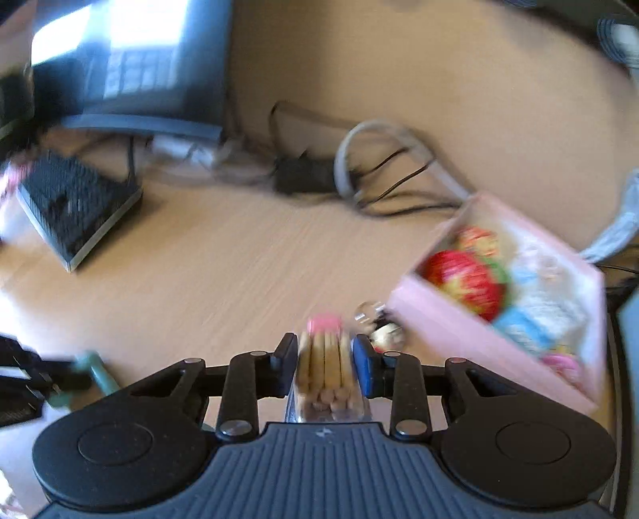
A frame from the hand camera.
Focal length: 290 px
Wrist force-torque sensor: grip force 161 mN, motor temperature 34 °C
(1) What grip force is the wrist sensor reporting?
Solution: The reported grip force is 161 mN.
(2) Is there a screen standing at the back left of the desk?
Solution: Yes, a dark monitor stands there.
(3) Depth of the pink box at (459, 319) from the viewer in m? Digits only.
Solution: 0.194
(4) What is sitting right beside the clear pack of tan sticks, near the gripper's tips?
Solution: A keyring with a small black and white charm is next to the pack.
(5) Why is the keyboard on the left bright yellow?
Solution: It isn't yellow; it's black.
